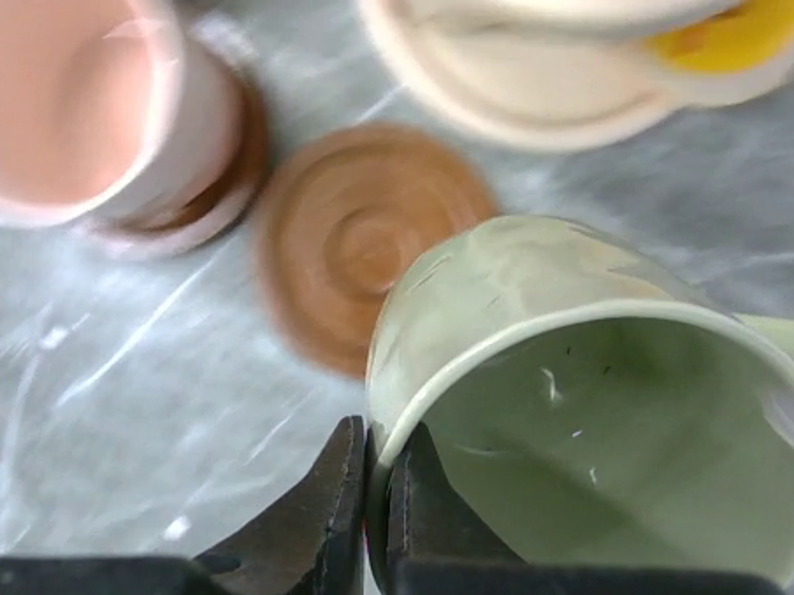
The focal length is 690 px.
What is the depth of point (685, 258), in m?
0.30
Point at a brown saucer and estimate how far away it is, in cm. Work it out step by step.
Position in the image: (371, 193)
Edges: (278, 322), (431, 137)
Span in pixels = √((431 − 278)² + (322 − 137)²) = 240 px
True span ≈ 10.4 cm
Depth = focal length × true span / span in pixels = 690 × 10.4 / 240 = 29.9 cm
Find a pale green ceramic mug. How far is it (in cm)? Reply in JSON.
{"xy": [617, 420], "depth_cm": 18.4}
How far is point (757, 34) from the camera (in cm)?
24.4
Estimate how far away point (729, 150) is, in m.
0.30
